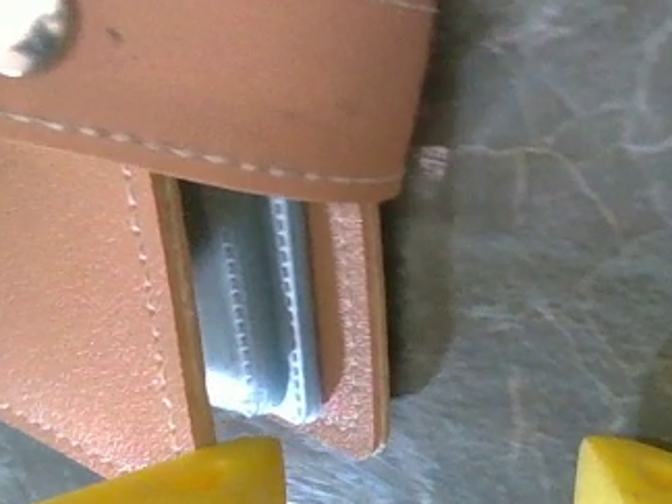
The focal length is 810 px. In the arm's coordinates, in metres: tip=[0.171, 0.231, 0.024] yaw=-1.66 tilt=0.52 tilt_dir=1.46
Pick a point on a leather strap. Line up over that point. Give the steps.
Leather strap: at (239, 59)
Where the gripper would land: (474, 419)
Error right in the image ≈ -0.014 m
Error up in the image ≈ 0.050 m
Image right, in the arm's axes = (cos(yaw), sin(yaw)) = (cos(-1.66), sin(-1.66)) = (-0.089, -0.996)
Image up, in the arm's axes = (-sin(yaw), cos(yaw)) = (0.996, -0.089)
Move = error right × image right + error up × image up = -0.014 × (-0.089, -0.996) + 0.050 × (0.996, -0.089) = (0.051, 0.009) m
Target = tip + move = (0.171, 0.231) + (0.051, 0.009) = (0.222, 0.240) m
Distance to move = √(0.051² + 0.009²) = 0.052 m
Lined up before moving (within 0.02 m)? 0.052 ≥ 0.02, so no
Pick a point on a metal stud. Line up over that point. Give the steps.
Metal stud: at (13, 17)
Where the gripper would land: (474, 419)
Error right in the image ≈ -0.027 m
Error up in the image ≈ 0.055 m
Image right, in the arm's axes = (cos(yaw), sin(yaw)) = (cos(-1.66), sin(-1.66)) = (-0.089, -0.996)
Image up, in the arm's axes = (-sin(yaw), cos(yaw)) = (0.996, -0.089)
Move = error right × image right + error up × image up = -0.027 × (-0.089, -0.996) + 0.055 × (0.996, -0.089) = (0.057, 0.022) m
Target = tip + move = (0.171, 0.231) + (0.057, 0.022) = (0.228, 0.253) m
Distance to move = √(0.057² + 0.022²) = 0.061 m
Lined up before moving (within 0.02 m)? 0.061 ≥ 0.02, so no
